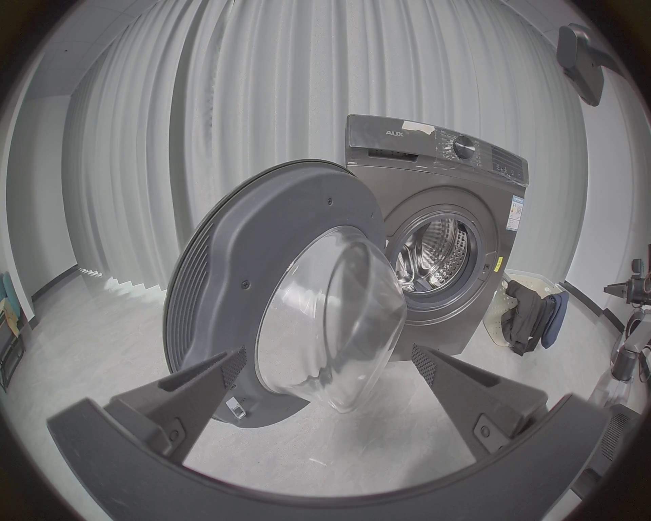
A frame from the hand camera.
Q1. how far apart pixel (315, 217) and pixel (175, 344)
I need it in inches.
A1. 7.6

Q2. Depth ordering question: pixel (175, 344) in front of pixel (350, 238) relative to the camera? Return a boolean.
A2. true

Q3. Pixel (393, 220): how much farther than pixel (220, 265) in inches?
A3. 11.9

